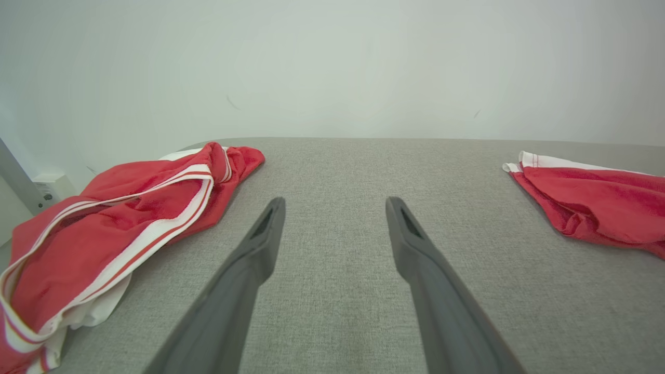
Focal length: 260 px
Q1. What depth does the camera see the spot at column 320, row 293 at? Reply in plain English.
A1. By my estimate, the spot at column 320, row 293 is 179 millimetres from the camera.

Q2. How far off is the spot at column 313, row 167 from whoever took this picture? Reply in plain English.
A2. Relative to the camera, the spot at column 313, row 167 sits at a depth of 326 millimetres.

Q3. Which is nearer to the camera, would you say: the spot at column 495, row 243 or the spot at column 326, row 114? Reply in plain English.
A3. Between the spot at column 495, row 243 and the spot at column 326, row 114, the one that comes first in depth is the spot at column 495, row 243.

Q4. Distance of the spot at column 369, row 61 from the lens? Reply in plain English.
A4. The spot at column 369, row 61 lies at roughly 518 millimetres from the camera.

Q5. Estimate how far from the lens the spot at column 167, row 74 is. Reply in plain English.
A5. The spot at column 167, row 74 is at a depth of 541 millimetres.

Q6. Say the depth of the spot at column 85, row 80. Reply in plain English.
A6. Relative to the camera, the spot at column 85, row 80 sits at a depth of 551 millimetres.

